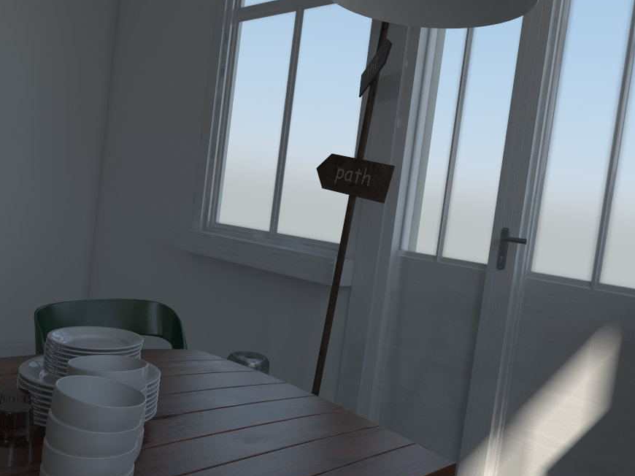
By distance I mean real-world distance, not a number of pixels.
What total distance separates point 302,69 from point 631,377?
2368 millimetres

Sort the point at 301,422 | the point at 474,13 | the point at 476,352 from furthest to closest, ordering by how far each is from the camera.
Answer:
1. the point at 476,352
2. the point at 474,13
3. the point at 301,422

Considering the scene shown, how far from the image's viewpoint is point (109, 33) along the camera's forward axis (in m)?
5.24

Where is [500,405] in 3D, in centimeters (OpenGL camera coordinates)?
(76, -70, -270)

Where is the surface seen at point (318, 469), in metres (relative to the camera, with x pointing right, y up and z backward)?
(0.00, -0.47, -1.32)

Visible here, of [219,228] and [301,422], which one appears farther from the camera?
[219,228]

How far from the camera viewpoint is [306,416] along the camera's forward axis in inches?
65.0

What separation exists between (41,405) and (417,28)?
247cm

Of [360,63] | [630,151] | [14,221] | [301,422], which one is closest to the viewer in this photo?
[301,422]

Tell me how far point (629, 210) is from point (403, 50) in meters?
1.30

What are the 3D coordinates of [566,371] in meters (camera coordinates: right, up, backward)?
(0.98, -0.52, -2.54)

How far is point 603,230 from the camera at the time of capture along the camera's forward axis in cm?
248

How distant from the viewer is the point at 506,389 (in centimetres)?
271

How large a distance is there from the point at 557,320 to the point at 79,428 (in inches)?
82.3

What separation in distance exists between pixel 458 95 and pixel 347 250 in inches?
36.6

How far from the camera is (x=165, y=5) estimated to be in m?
4.74

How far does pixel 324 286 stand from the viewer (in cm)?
344

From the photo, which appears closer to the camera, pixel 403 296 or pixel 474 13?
pixel 474 13

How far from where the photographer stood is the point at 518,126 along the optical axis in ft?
8.81

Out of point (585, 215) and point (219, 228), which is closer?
point (585, 215)

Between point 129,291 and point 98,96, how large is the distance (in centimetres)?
163

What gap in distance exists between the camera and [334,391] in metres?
3.34

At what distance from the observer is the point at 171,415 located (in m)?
1.53
